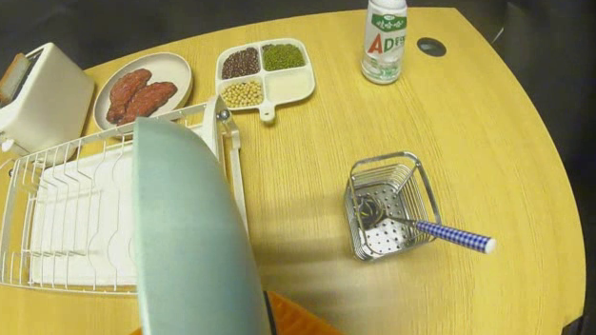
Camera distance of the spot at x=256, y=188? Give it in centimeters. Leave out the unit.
40.7
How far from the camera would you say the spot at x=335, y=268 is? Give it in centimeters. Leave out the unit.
34.5
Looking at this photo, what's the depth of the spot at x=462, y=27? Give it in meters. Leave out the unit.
0.538
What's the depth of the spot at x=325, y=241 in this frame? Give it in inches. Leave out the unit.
14.3
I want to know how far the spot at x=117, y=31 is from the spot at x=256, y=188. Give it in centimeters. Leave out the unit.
57.9
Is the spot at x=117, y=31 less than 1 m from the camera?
Yes.
